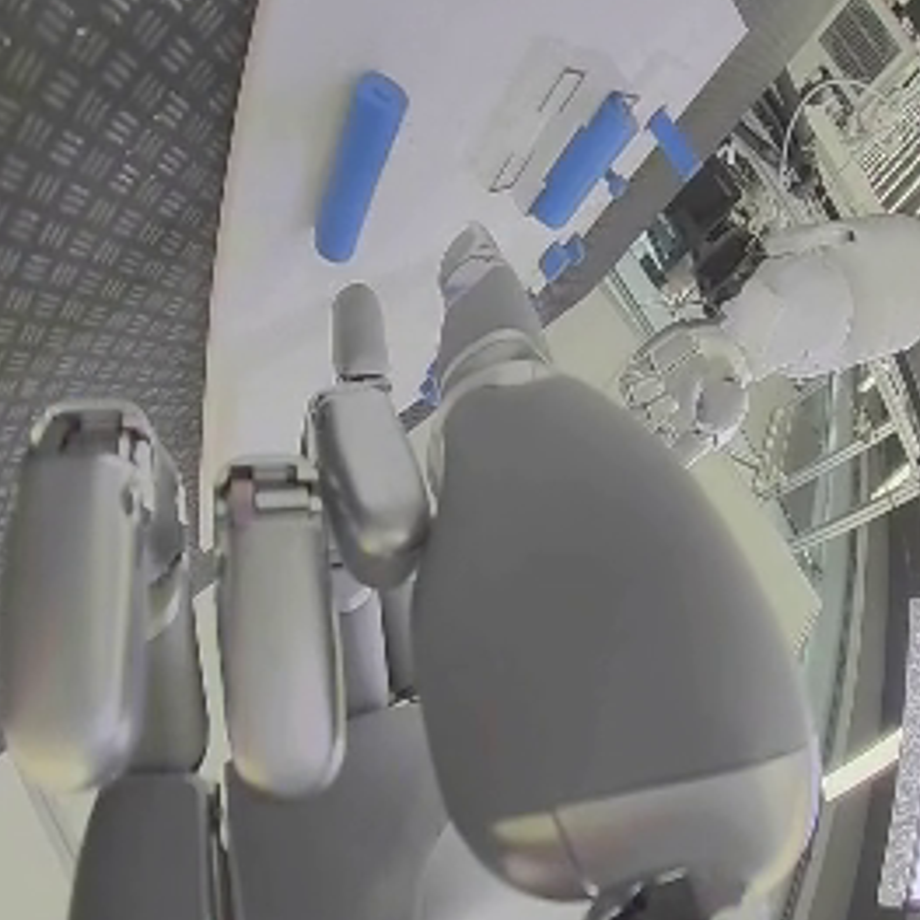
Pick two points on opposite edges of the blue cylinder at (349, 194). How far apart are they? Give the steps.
Physical span ≈ 5.2 cm
Endpoints: (329, 261), (385, 77)
Span in the image = √((385 − 329)² + (261 − 77)²) = 192 px
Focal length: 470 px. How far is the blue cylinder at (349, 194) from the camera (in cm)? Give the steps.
Depth = focal length × physical span / span in the image = 470 × 5.2 / 192 = 12.7 cm
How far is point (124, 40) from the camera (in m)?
0.065
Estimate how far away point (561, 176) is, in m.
0.213
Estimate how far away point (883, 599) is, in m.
1.701
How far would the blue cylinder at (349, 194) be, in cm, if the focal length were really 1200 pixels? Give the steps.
Depth = focal length × physical span / span in the image = 1200 × 5.2 / 192 = 32.5 cm
